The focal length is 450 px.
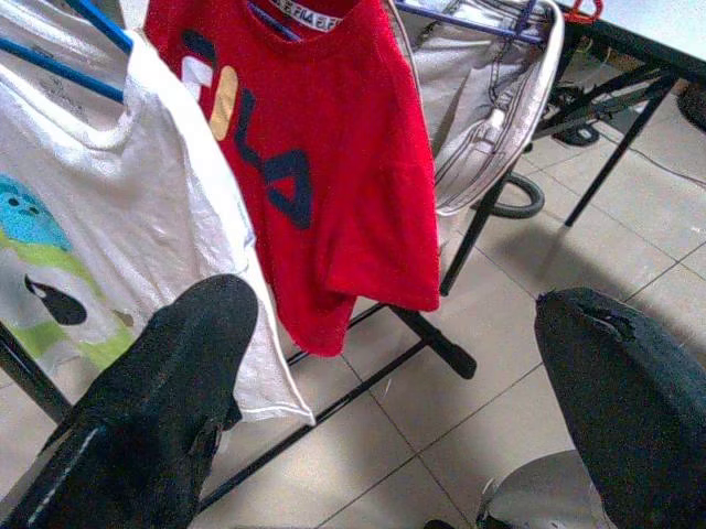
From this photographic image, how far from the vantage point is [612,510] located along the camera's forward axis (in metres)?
0.07

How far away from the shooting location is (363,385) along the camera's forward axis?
0.92 m

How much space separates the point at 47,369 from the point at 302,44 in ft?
1.40

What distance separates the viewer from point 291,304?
514 millimetres

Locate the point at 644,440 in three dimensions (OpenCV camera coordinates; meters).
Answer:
(0.044, 0.027, 0.068)

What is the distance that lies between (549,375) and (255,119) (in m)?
0.38

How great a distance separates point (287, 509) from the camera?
777mm

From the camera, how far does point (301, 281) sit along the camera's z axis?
0.48 meters

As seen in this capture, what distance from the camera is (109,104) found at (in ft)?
0.86

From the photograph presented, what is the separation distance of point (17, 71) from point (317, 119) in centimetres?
19.7

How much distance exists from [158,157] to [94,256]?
164 millimetres

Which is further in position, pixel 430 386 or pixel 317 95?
pixel 430 386

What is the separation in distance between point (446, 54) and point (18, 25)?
0.36 meters

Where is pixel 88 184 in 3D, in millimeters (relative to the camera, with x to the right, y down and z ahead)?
(-172, -53, 287)

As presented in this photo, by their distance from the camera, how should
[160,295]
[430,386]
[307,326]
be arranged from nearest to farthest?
[160,295]
[307,326]
[430,386]

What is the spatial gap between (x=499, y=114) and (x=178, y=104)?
0.34 m

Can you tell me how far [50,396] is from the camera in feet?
1.60

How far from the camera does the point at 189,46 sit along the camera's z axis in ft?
1.39

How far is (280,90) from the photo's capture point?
0.38 metres

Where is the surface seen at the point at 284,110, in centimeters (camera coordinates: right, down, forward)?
(-6.2, -13.5, 38.7)

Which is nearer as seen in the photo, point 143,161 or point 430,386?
point 143,161

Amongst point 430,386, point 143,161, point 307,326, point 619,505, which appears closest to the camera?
point 619,505

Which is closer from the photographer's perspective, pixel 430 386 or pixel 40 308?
pixel 40 308
